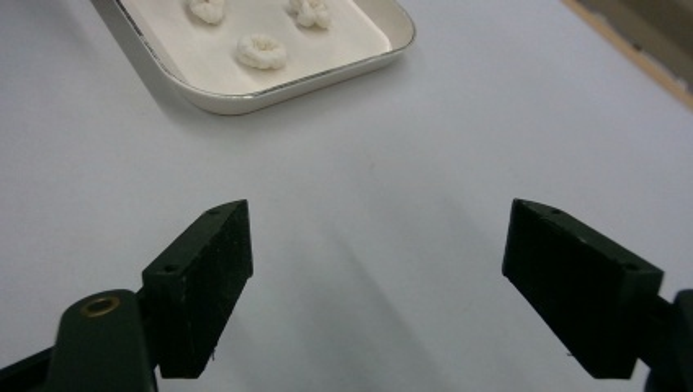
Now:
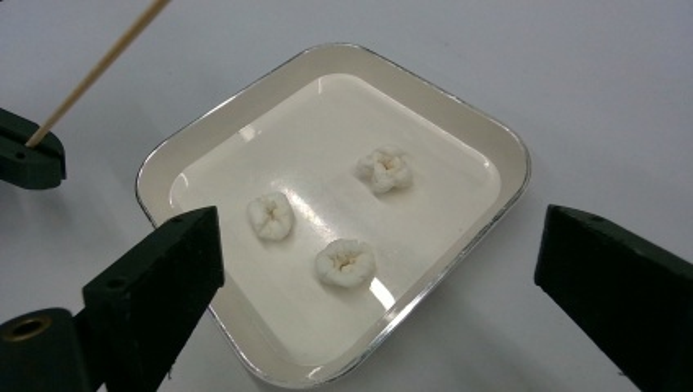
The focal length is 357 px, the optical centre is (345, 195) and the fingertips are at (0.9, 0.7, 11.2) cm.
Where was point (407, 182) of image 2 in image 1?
[326, 22]
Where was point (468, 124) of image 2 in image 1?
[380, 6]
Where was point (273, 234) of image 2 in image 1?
[205, 14]
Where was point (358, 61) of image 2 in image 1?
out of view
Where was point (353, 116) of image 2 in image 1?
out of view
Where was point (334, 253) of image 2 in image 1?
[256, 38]
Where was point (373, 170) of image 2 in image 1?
[302, 4]
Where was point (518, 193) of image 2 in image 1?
[400, 45]
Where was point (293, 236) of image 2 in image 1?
[221, 25]
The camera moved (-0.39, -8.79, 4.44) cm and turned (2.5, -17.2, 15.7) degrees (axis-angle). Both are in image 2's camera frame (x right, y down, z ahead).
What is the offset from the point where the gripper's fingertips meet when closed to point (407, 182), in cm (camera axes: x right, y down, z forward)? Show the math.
In image 1: (326, 22)
Lens distortion: small
Corrected for the turn = (326, 22) rotated by (-2.5, 17.2, -15.7) degrees = (388, 36)
Parallax in y = 36 - 182 = -146 px
Pixels from centre = 36 - 195 = -159 px
Depth = (focal length * move down - pixels from centre * move ahead) / parallax = (357 * (-8.79) - (-159) * 4.44) / (-146) = (-3138.03 - (-705.96)) / (-146) = -2432.07 / (-146) = 16.7 cm
Right of the camera = (x - centre x) * depth / focal length = (407 - 345) * 16.7 / 357 = 2.9 cm
Down from the camera = (y - centre y) * depth / focal length = (182 - 195) * 16.7 / 357 = -0.6 cm
From the fingertips = (right, down, depth) - fingertips = (2.9, -0.6, 16.7) - (0.9, 0.7, 11.2) = (2.0, -1.3, 5.5) cm
Between the fingers? no
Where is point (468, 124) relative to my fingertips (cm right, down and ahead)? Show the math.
In image 1: (380, 6)
Lens distortion: small
Corrected for the turn = (380, 6) rotated by (-2.5, 17.2, -15.7) degrees = (437, -2)
Parallax in y = -2 - 124 = -126 px
Pixels from centre = -2 - 195 = -197 px
Depth = (focal length * move down - pixels from centre * move ahead) / parallax = (357 * (-8.79) - (-197) * 4.44) / (-126) = (-3138.03 - (-874.68)) / (-126) = -2263.35 / (-126) = 18.0 cm
Right of the camera = (x - centre x) * depth / focal length = (468 - 345) * 18.0 / 357 = 6.2 cm
Down from the camera = (y - centre y) * depth / focal length = (124 - 195) * 18.0 / 357 = -3.6 cm
From the fingertips = (right, down, depth) - fingertips = (6.2, -3.6, 18.0) - (0.9, 0.7, 11.2) = (5.3, -4.3, 6.8) cm
Between the fingers? no
